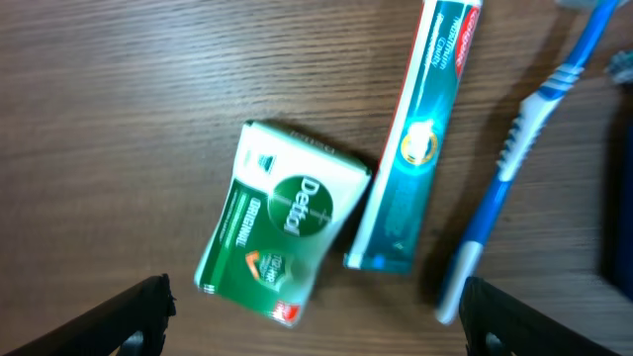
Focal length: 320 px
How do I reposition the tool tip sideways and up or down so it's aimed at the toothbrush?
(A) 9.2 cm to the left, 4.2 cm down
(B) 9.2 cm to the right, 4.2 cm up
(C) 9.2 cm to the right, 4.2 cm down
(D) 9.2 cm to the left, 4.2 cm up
B
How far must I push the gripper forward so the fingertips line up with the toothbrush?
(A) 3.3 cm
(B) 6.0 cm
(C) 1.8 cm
B
